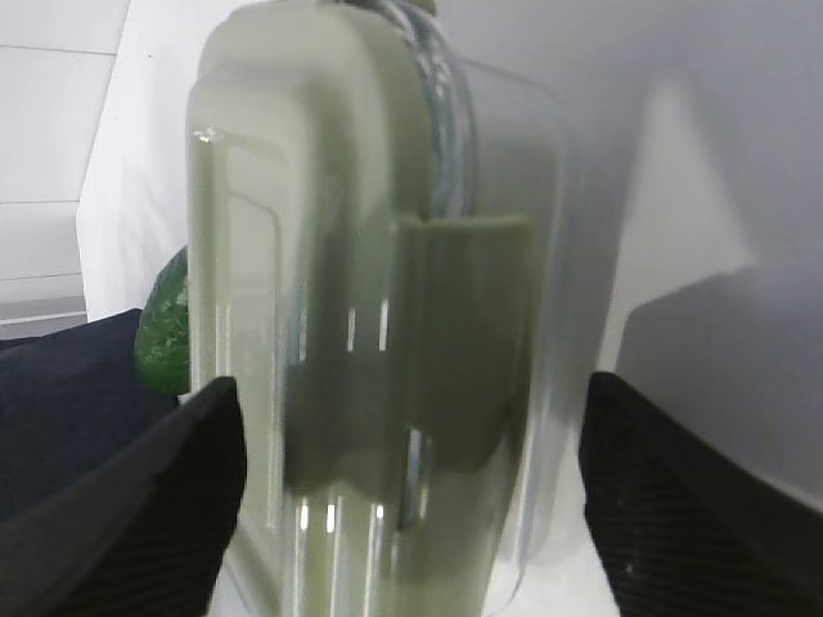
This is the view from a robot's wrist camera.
What is the fingertip distance to the lunch box located at <373, 296>? No need to be exact.

0.03m

